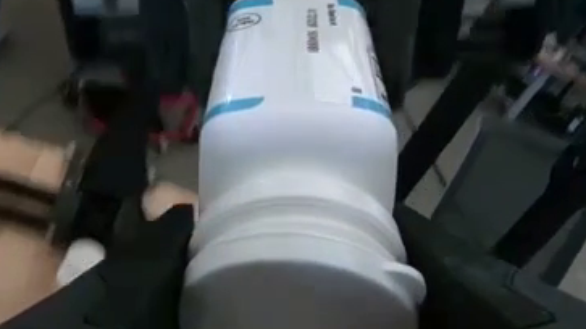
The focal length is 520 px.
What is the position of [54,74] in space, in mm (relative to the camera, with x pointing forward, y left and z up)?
(2538, 1219, 457)

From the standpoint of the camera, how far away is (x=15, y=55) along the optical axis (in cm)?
250.9

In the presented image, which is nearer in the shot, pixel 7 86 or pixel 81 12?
pixel 81 12

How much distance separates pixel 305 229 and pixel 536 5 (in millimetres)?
165

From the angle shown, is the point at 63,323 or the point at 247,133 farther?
the point at 247,133

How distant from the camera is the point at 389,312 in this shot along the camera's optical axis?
3.25 inches

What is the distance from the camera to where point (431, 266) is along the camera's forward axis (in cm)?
8.2

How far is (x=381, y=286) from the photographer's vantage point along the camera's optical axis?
0.262 feet

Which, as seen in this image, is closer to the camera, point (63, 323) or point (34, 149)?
point (63, 323)

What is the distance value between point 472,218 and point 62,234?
918 mm

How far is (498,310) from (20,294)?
2.218 ft

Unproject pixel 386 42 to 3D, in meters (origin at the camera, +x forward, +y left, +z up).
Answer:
(0.144, -0.025, 0.033)

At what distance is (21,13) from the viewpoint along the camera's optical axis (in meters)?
2.836

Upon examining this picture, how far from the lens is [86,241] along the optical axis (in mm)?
629

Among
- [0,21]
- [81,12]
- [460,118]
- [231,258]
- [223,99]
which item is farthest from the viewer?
[0,21]

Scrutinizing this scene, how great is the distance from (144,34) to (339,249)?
0.151m

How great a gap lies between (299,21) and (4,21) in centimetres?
311.6

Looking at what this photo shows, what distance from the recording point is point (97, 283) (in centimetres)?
6.8

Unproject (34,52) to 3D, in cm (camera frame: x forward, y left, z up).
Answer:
(260.2, 135.9, 59.0)

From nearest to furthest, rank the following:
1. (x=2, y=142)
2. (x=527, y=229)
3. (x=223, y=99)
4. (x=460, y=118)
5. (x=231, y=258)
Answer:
(x=231, y=258) → (x=223, y=99) → (x=460, y=118) → (x=2, y=142) → (x=527, y=229)

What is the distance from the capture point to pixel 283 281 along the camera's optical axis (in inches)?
3.14

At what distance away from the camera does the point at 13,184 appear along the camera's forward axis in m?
0.736

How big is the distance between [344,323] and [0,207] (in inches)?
29.07
